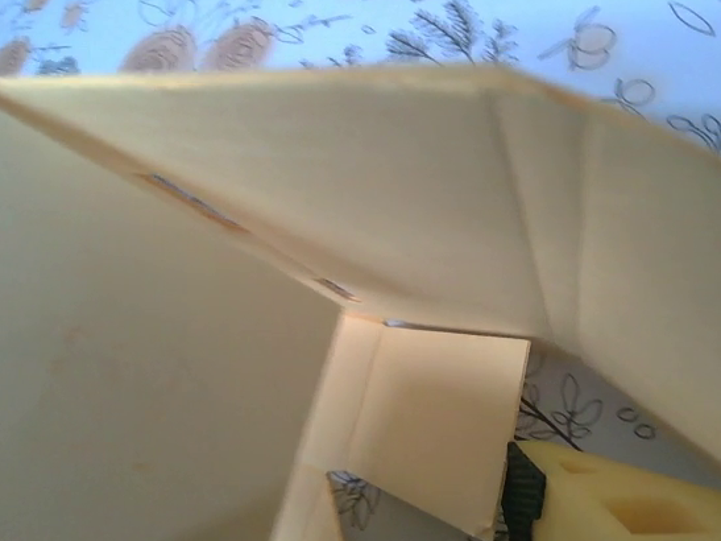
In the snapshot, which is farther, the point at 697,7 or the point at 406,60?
the point at 406,60

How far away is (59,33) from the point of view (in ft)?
0.796

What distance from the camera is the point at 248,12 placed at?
0.192 meters

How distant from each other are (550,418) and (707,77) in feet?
0.288

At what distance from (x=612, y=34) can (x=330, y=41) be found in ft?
0.282

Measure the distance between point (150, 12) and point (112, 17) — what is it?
24mm

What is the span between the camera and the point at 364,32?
16.6cm

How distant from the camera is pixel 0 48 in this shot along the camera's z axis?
26.1cm

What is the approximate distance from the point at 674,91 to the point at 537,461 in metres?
0.096

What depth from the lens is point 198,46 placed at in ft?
0.648

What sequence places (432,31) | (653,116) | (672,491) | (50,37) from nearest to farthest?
(672,491) → (653,116) → (432,31) → (50,37)

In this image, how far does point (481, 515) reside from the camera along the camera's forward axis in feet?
0.335

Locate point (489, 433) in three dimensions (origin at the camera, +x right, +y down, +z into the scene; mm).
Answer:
(27, 34, 106)

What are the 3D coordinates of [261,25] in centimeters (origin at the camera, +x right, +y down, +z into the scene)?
(-3.6, -8.9, 18.7)

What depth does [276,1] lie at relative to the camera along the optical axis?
188 mm

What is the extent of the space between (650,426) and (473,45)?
0.110 m

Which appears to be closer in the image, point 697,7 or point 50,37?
point 697,7

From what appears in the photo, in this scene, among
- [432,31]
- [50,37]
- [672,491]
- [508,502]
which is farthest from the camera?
[50,37]

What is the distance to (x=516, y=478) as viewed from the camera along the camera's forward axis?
0.086 metres

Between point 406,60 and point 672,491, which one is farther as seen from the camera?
point 406,60

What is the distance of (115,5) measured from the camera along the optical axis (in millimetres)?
231

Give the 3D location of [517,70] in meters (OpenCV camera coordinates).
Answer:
(0.043, -0.054, 0.140)
